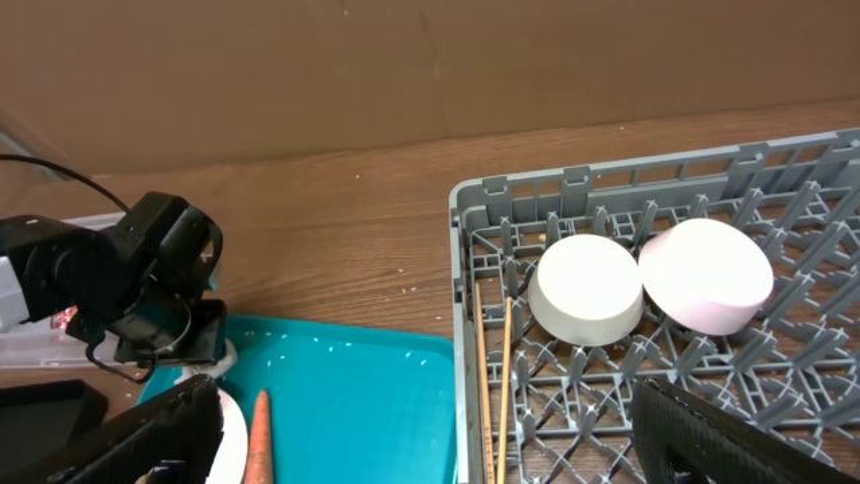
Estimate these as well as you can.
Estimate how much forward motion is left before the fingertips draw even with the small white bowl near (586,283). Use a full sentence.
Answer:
For the fingertips to be even with the small white bowl near (586,283), the arm must advance 301 millimeters.
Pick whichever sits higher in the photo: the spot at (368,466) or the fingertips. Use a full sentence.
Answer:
In the photo, the fingertips appear higher than the spot at (368,466).
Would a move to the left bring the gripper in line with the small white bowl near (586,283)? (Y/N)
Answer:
N.
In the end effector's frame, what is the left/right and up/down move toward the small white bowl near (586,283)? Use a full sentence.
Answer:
Aligning the claw with the small white bowl near (586,283) in the gripper's own frame takes 155 millimeters right and 144 millimeters down.
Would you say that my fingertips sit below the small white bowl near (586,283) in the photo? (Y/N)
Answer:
Y.
